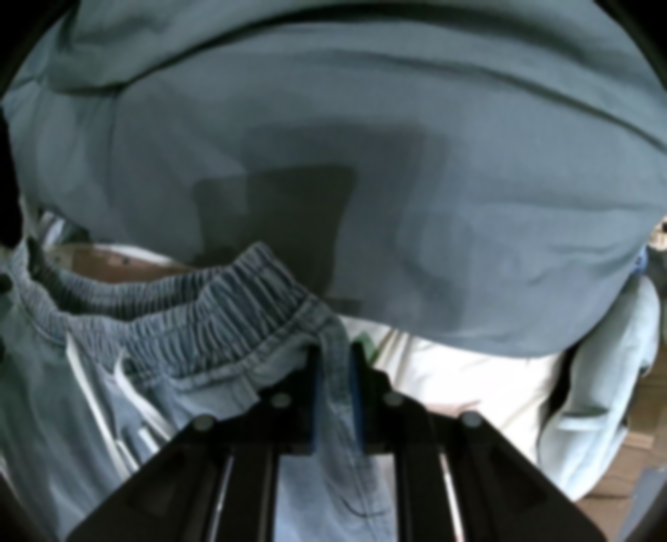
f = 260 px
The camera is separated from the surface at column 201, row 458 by 0.05 metres.
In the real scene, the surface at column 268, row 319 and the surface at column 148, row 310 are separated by 0.10 metres, point to point.
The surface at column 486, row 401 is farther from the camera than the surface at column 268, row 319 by 0.05 metres.
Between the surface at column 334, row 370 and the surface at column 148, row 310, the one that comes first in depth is the surface at column 334, row 370.
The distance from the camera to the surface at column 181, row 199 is 0.16 metres.
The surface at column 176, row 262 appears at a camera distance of 0.21 metres.
